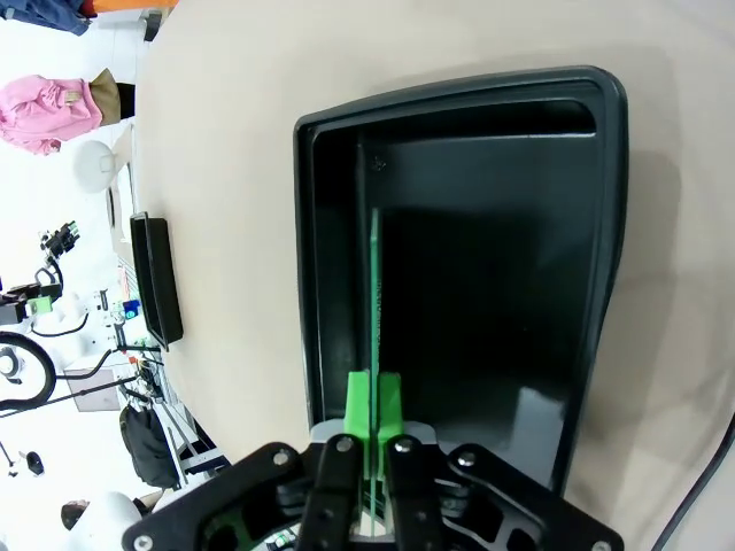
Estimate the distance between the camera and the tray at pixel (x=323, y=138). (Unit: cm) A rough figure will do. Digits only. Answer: 17
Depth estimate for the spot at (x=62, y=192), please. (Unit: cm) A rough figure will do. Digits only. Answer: 221
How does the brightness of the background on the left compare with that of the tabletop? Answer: The background on the left is much brighter and looks washed out, while the tabletop is more evenly exposed.
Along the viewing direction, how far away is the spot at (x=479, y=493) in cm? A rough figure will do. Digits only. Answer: 9
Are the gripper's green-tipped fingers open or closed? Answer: Closed
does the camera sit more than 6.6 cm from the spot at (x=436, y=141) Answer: Yep
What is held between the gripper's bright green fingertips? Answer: A thin green strip, seen edge-on, is held between the fingertips.
